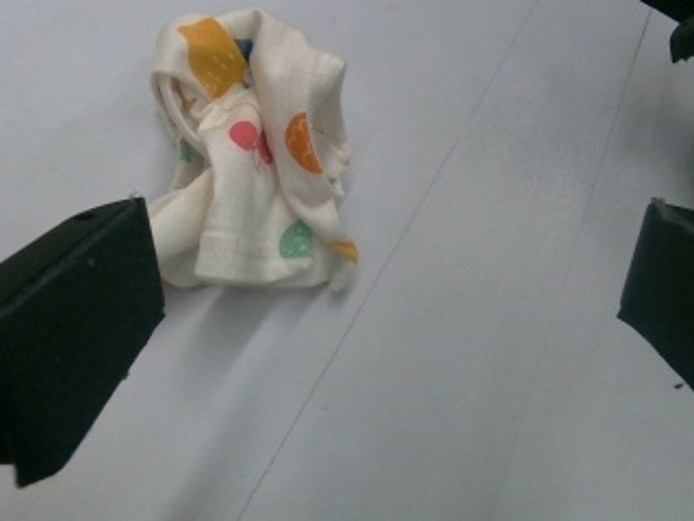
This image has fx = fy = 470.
Is the separation between the spot at (224, 491) and the camera under 30 cm?
Yes.

how far away is the spot at (246, 374) from the camera in this shot
Round it.
20 cm.

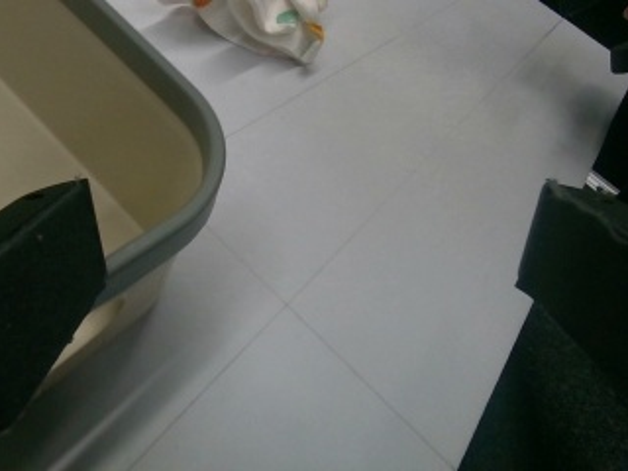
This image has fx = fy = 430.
Is the separation between the spot at (519, 91) and the camera under 100 cm?
Yes.

how far away is the spot at (112, 193) from the camera in this shot
Round it.
19 cm.

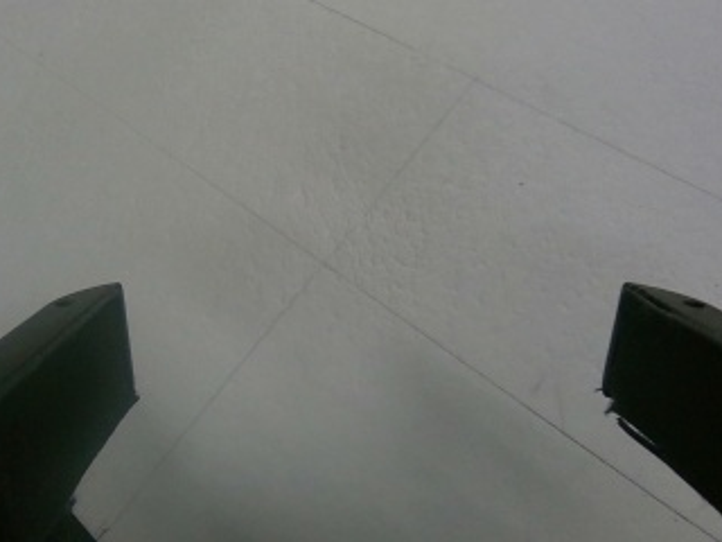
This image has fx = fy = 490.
Is the separation between the spot at (472, 181) and the camera under 8 cm?
No.

how far away is the spot at (418, 348) from the camera in this shot
Round it.
16 cm.

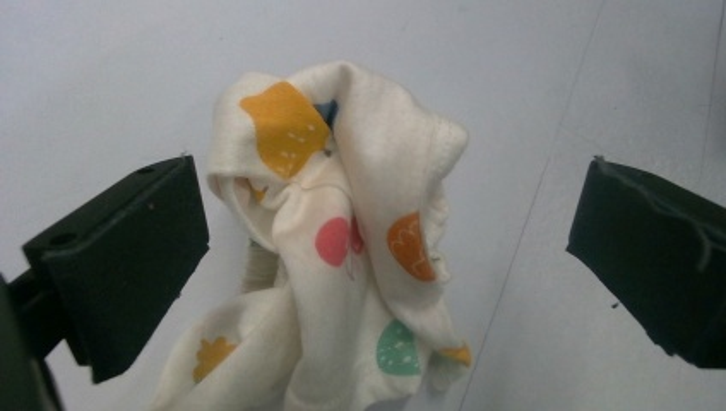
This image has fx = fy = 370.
Is the separation between the spot at (314, 154) and the camera under 19 cm?
Yes.

how far away is the spot at (379, 382) from the camera in this shot
Round it.
12 cm.

